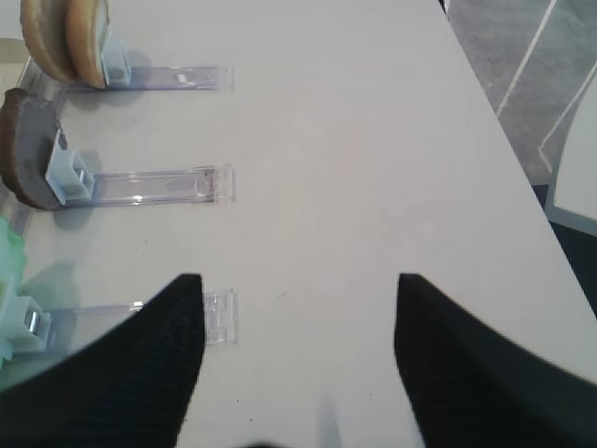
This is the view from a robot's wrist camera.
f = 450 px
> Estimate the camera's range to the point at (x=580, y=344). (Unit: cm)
33.9 centimeters
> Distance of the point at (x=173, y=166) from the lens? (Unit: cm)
41.4 centimeters
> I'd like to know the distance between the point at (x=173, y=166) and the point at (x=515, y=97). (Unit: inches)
66.3 inches
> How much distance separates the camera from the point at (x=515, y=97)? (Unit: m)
1.758 meters
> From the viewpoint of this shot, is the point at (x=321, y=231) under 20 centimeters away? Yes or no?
no
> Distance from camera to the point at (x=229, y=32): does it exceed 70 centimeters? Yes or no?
no
